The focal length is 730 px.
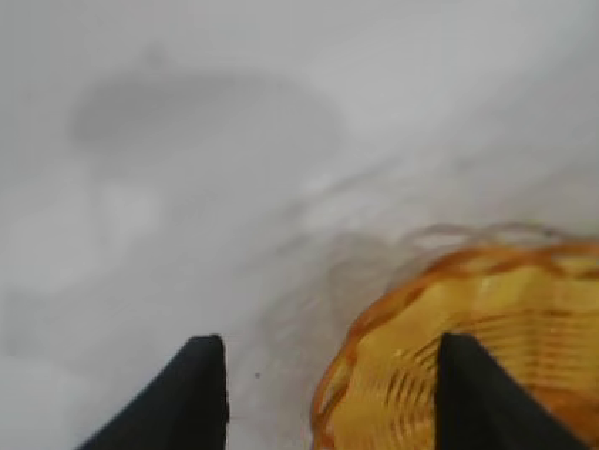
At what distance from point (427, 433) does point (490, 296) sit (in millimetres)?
49

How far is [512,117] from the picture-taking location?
0.804ft

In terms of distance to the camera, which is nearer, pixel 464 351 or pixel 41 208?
pixel 464 351

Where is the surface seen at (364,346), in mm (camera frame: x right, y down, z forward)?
(22, 40, 240)

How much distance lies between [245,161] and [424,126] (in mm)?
61

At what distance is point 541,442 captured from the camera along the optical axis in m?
0.087

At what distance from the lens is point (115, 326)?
0.820ft

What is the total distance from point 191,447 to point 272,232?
152 mm

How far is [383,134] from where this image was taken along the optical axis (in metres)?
0.246

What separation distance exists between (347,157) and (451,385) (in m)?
0.146

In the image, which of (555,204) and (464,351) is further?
(555,204)

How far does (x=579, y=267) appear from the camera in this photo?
239 mm

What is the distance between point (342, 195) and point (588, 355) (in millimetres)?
94

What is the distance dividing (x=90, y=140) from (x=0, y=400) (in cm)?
9.2

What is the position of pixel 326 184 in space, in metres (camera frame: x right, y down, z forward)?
(0.009, -0.014, 0.247)

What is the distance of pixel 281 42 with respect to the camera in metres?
0.246

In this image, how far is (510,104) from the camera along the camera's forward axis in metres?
0.245

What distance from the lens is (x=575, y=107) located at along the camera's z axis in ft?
0.801

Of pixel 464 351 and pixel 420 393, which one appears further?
pixel 420 393

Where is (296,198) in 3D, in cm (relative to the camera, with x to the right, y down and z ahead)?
(-0.1, -0.9, 24.7)

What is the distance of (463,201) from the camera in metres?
0.246
